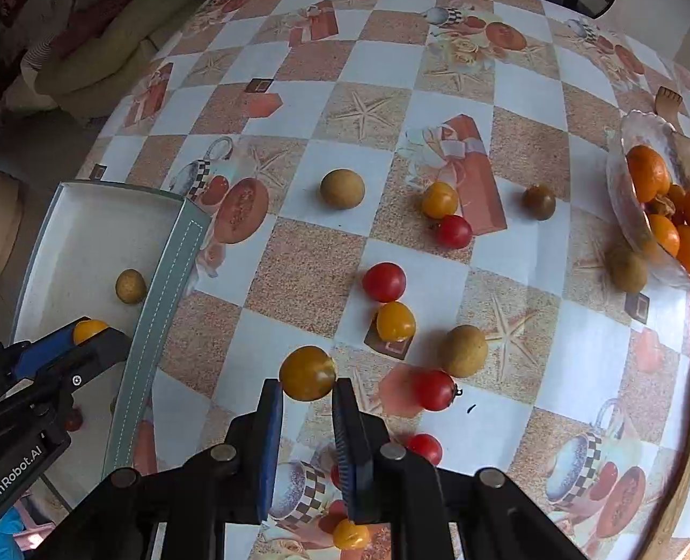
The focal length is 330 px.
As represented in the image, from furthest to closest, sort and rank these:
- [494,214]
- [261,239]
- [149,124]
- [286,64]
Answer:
[149,124]
[286,64]
[261,239]
[494,214]

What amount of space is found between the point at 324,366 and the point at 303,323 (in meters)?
0.083

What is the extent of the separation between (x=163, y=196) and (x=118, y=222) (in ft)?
0.281

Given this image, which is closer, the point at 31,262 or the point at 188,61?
the point at 31,262

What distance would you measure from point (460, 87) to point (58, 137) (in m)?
2.387

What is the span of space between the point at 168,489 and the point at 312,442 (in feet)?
0.437

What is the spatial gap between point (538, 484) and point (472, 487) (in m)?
0.140

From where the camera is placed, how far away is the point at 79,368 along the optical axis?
0.112m

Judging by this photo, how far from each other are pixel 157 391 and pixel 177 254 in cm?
10.4

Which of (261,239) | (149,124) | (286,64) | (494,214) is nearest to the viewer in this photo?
(494,214)

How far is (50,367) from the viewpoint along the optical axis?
9.9 cm

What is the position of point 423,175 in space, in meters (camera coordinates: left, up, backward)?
(-0.053, 0.069, -0.207)

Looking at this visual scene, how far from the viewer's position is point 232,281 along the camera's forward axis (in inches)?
8.46

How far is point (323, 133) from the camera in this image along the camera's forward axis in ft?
0.759

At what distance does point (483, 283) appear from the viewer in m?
0.183

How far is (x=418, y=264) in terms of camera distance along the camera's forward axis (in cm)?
19.4

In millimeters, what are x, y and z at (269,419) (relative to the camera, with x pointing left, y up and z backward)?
(20, -39, -84)

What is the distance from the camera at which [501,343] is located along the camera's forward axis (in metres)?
0.173

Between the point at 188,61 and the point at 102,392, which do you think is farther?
the point at 188,61

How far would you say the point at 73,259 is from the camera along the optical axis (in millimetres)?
255

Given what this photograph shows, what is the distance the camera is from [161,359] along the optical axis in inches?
8.37

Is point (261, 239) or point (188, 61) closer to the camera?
point (261, 239)

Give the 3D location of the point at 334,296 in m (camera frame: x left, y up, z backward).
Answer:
(0.006, -0.010, -0.199)
